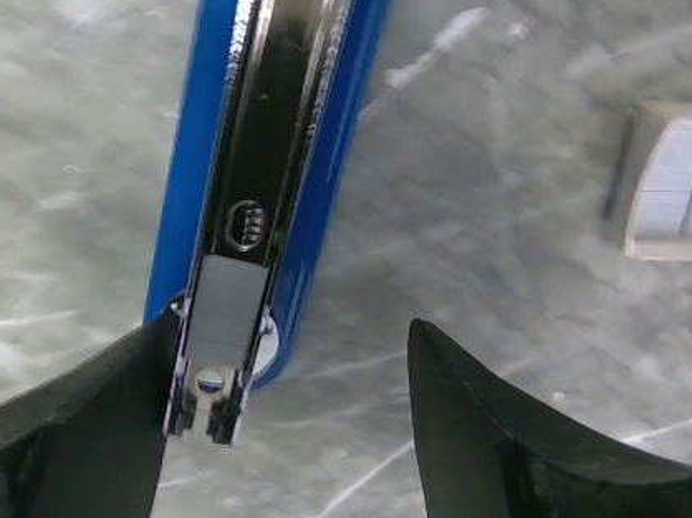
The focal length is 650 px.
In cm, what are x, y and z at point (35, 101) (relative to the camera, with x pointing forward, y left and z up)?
(13.2, 6.5, 3.3)

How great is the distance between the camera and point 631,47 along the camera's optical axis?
5.10 inches

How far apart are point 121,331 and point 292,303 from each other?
46 mm

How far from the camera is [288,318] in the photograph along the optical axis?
0.504 feet

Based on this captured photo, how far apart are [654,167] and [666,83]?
1.7cm

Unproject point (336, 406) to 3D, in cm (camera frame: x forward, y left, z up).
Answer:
(17.6, 0.3, -3.9)

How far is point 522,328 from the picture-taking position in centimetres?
16.4

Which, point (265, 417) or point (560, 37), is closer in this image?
point (560, 37)

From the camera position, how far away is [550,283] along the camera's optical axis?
0.16 metres

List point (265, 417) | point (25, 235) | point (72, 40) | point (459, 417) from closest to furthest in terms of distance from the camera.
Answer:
point (459, 417) → point (72, 40) → point (25, 235) → point (265, 417)

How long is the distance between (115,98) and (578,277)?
11.2cm

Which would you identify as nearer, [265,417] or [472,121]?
[472,121]

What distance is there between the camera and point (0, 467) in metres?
0.07

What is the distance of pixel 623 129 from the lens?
0.453 ft

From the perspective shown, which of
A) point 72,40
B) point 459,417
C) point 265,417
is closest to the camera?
point 459,417

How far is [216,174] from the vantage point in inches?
4.37

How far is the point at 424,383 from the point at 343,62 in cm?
6.5

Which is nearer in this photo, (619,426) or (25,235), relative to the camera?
(25,235)

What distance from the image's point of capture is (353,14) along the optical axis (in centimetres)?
12.0

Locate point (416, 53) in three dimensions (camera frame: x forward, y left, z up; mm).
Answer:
(129, -14, 41)

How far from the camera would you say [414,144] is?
139mm

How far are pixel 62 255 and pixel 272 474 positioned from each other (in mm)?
87

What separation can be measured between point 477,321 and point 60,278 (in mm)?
102
